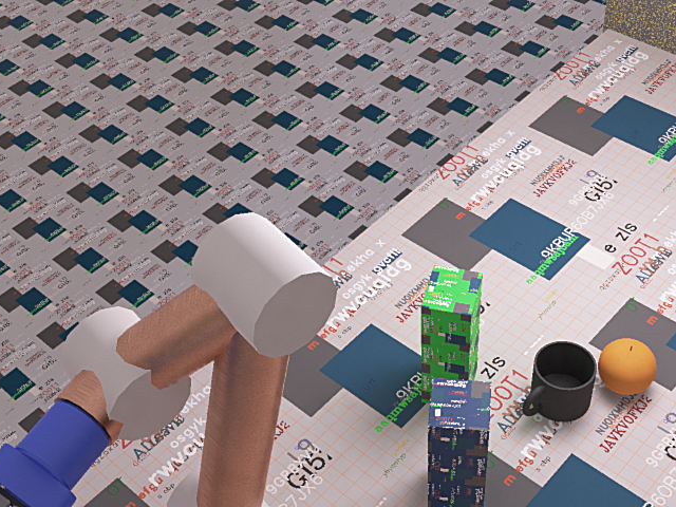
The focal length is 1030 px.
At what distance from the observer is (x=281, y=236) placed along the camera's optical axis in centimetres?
98.9

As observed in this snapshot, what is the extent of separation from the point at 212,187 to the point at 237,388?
6.241 ft

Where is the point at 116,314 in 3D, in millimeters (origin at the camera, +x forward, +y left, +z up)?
(1094, 236, -65)

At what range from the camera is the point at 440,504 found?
4.408ft

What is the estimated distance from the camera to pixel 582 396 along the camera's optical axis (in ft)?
4.651

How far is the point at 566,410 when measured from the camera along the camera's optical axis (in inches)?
56.39

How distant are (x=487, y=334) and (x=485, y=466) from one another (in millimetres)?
341

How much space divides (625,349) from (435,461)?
35.4 centimetres

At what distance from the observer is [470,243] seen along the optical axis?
5.608 feet

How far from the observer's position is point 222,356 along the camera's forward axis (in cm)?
101.7

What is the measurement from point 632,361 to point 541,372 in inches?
5.17

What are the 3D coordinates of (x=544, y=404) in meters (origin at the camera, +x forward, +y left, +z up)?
(1.441, -0.290, -0.211)

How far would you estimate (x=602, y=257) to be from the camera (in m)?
1.669

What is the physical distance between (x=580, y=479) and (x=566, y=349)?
18.5 cm

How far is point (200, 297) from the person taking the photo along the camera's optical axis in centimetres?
98.9

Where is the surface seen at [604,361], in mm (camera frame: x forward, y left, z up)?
(1453, -377, -153)

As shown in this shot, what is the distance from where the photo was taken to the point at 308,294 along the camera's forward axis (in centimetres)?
95.6

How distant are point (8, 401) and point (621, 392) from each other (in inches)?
59.68
